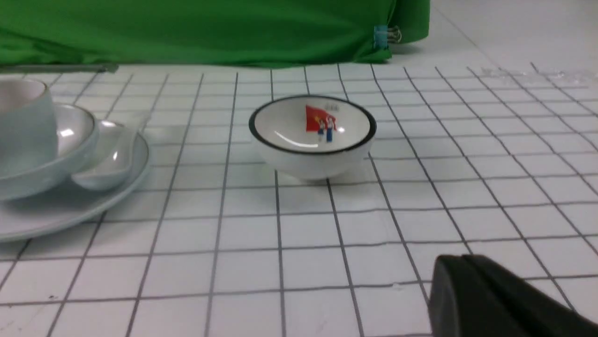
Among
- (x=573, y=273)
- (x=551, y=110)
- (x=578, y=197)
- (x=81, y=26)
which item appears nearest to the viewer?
(x=573, y=273)

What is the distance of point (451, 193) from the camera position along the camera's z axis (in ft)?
1.250

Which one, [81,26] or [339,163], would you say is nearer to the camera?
[339,163]

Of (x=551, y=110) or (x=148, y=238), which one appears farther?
(x=551, y=110)

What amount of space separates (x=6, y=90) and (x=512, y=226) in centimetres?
43.3

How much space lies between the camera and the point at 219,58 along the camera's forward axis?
0.626 meters

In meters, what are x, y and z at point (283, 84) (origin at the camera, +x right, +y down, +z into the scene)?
(-0.021, -0.113, 0.577)

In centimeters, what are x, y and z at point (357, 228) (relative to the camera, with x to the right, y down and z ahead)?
(4.7, 4.9, 34.2)

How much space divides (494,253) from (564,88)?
0.372m

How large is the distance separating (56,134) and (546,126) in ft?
1.649

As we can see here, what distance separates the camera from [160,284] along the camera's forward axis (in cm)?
29.5

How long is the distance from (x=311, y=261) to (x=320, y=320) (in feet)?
0.165

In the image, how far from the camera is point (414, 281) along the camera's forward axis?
29.8 centimetres

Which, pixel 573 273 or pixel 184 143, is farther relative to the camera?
pixel 184 143

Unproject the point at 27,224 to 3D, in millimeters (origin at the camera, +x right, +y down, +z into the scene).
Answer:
(-209, 43, 333)

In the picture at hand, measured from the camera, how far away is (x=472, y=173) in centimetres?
40.7

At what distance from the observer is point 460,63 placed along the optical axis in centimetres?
64.9

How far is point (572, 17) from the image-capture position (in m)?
0.866

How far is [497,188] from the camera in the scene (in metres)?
0.387

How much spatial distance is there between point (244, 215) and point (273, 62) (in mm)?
337

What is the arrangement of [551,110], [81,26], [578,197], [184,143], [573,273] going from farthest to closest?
[81,26] > [551,110] > [184,143] > [578,197] > [573,273]

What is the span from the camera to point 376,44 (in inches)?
24.96

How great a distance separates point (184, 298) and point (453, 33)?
685 millimetres
